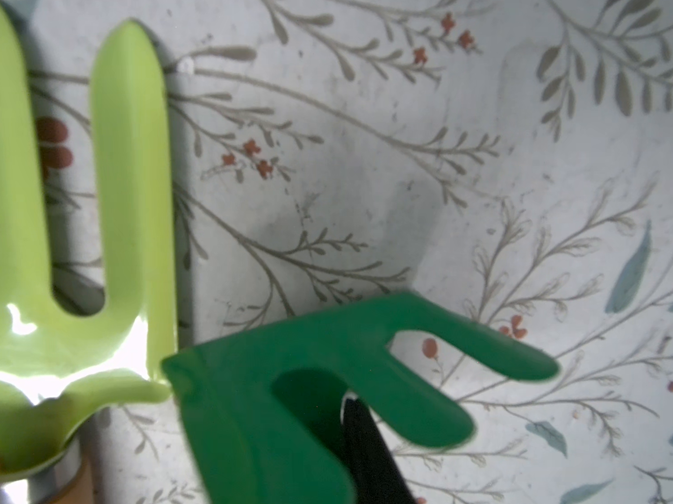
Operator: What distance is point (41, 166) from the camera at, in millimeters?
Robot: approximately 67 millimeters
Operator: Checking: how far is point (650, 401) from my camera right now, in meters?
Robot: approximately 0.153 meters
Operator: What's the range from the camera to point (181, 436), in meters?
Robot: approximately 0.098 meters
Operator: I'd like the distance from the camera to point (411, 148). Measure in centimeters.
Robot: approximately 8.8 centimeters
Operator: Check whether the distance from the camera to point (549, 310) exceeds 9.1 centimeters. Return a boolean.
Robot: true
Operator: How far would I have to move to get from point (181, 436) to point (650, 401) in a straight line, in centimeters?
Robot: approximately 20.7 centimeters
